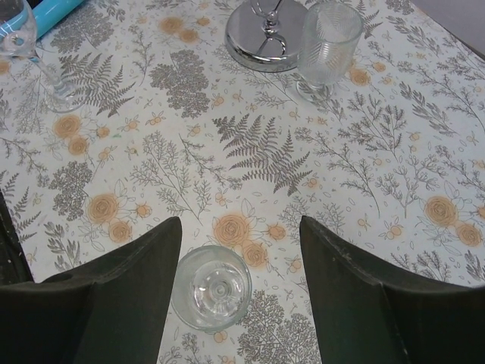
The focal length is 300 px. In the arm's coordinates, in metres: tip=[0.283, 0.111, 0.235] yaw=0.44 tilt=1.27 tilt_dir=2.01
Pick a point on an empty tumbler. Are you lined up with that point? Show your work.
Empty tumbler: pixel (212, 287)
Where the gripper would land if lowered straight down: (243, 258)
Gap right in the image ≈ -0.029 m
Gap up in the image ≈ -0.020 m
Image right, in the arm's axes = (cos(yaw), sin(yaw)) = (cos(0.44), sin(0.44)) = (0.905, 0.426)
Image up, in the arm's axes = (-sin(yaw), cos(yaw)) = (-0.426, 0.905)
Move = gap right * image right + gap up * image up = -0.029 * (0.905, 0.426) + (-0.020) * (-0.426, 0.905) = (-0.018, -0.030) m
Target = tip + move = (0.283, 0.111) + (-0.018, -0.030) = (0.265, 0.081) m
Length of the move = sqrt((-0.018)^2 + (-0.030)^2) = 0.035 m
Lined up (within 0.02 m)? 0.035 >= 0.02, so no
